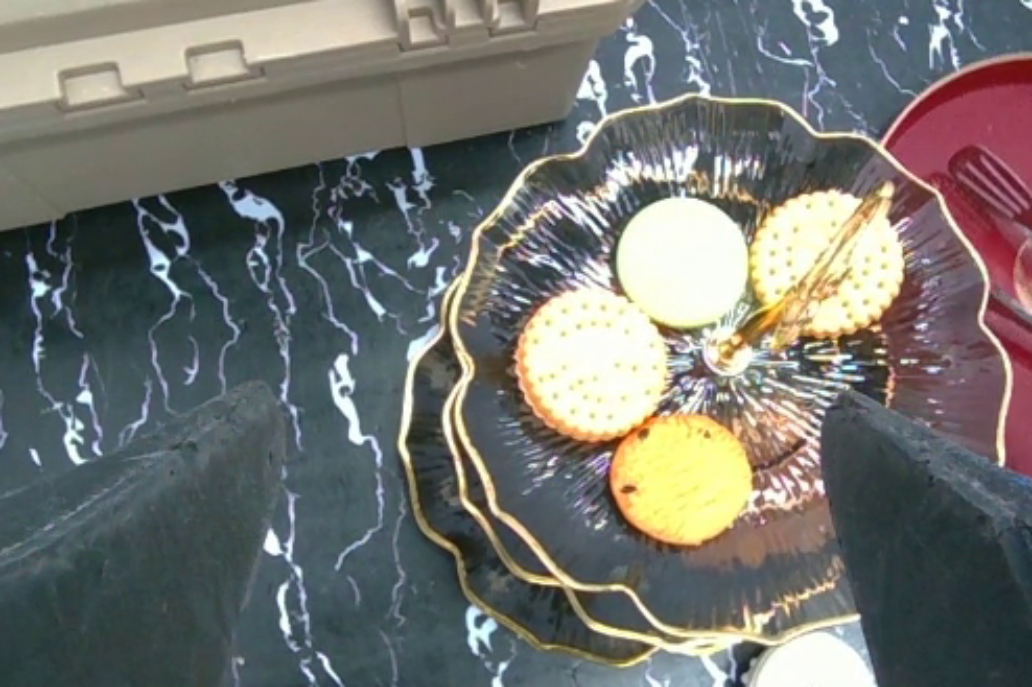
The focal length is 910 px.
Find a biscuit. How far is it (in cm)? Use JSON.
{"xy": [588, 343], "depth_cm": 28.3}
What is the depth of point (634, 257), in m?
0.298
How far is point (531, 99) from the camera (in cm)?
51.8
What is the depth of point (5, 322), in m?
0.506
